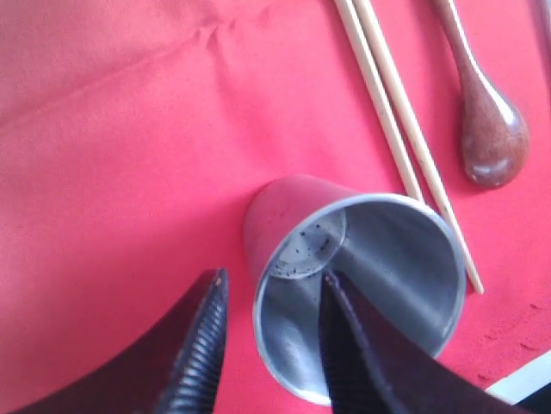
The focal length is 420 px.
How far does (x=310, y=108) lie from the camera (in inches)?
8.18

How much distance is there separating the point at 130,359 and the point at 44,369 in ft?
0.546

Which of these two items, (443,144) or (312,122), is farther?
(443,144)

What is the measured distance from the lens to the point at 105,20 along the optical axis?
17.8 centimetres

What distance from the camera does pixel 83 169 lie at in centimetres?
18.9

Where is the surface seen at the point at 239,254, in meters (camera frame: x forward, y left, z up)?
(0.215, 0.017, -0.034)

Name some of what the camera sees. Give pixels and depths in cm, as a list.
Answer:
- red cloth (130,172): 19.4 cm
- chopsticks (415,137): 22.1 cm
- steel cup (362,260): 21.1 cm
- dark wooden spoon (486,129): 22.6 cm

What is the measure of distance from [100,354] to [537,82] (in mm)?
271

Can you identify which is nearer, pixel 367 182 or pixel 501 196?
pixel 367 182

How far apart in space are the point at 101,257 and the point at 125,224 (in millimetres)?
19

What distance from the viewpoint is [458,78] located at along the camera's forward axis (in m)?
0.225

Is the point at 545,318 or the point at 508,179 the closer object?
the point at 508,179

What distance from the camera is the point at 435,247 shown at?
0.161 meters

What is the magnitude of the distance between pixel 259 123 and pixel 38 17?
0.100m

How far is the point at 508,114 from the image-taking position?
226 millimetres

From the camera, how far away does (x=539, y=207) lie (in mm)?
256

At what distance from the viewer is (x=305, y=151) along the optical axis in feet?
0.696

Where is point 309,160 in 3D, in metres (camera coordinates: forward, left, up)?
(0.213, -0.018, 0.014)
